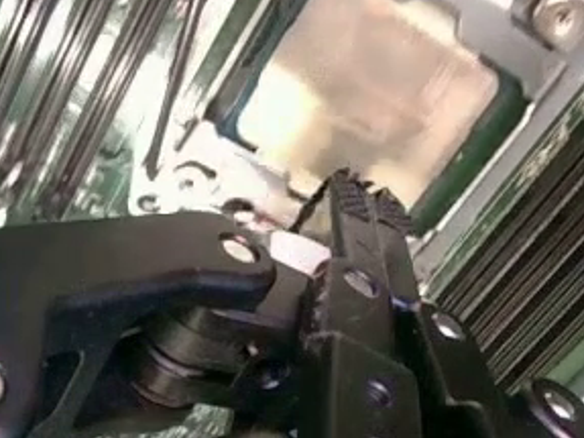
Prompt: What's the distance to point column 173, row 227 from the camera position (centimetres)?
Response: Approximately 11.2 centimetres

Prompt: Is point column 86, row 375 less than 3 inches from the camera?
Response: No

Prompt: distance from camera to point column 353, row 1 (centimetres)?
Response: Approximately 15.8 centimetres

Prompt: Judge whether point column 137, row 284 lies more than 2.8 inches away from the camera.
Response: Yes

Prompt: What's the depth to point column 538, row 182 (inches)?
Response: Approximately 7.2 inches

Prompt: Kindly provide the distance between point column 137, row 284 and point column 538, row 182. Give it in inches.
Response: Approximately 4.5 inches

